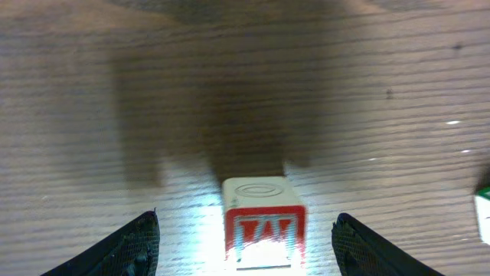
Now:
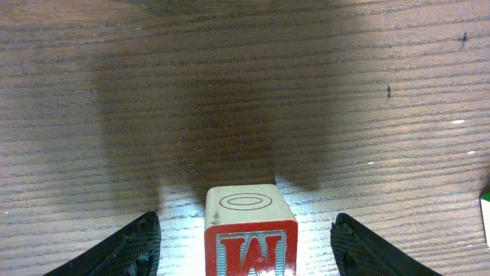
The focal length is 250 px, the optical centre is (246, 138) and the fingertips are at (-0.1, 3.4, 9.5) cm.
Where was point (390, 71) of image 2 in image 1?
[390, 76]
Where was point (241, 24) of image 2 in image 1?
[257, 32]
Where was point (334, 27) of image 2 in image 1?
[339, 35]
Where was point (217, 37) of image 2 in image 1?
[235, 43]
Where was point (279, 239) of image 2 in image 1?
[290, 222]
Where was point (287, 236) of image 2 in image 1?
[297, 220]
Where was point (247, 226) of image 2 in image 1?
[261, 210]
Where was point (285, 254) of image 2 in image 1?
[296, 235]
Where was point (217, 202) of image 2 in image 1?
[234, 190]
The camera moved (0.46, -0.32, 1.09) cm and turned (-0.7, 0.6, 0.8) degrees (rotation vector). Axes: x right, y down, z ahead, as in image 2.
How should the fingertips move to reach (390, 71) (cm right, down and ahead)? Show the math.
In image 1: (390, 76)
Lens distortion: small
Corrected for the turn = (390, 76) rotated by (0.7, -0.6, -0.8) degrees = (386, 71)
Parallax in x = 386 - 390 = -4 px, too small to triangulate
Depth by eye ≈ 10.4 cm
Right of the camera = (x - centre x) · depth / focal length = (390 - 246) · 10.4 / 250 = 6.0 cm
Down from the camera = (y - centre y) · depth / focal length = (71 - 138) · 10.4 / 250 = -2.8 cm
From the fingertips = (right, down, depth) - fingertips = (6.0, -2.8, 10.4) - (-0.1, 3.4, 9.5) = (6.1, -6.2, 0.9) cm
Between the fingers? no
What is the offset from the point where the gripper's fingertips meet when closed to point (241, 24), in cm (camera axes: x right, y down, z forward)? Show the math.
In image 1: (257, 32)
Lens distortion: small
Corrected for the turn = (257, 32) rotated by (0.7, -0.6, -0.8) degrees = (253, 28)
Parallax in x = 253 - 241 = 12 px
Pixels from centre = 253 - 246 = 7 px
Depth = (focal length · move right - pixels from centre · move ahead) / parallax = (250 · 0.46 - 7 · 1.09) / 12 = (115 - 7.63) / 12 = 107.37 / 12 = 8.9 cm
Right of the camera = (x - centre x) · depth / focal length = (241 - 246) · 8.9 / 250 = -0.2 cm
Down from the camera = (y - centre y) · depth / focal length = (24 - 138) · 8.9 / 250 = -4.1 cm
From the fingertips = (right, down, depth) - fingertips = (-0.2, -4.1, 8.9) - (-0.1, 3.4, 9.5) = (-0.1, -7.5, -0.6) cm
Between the fingers? no
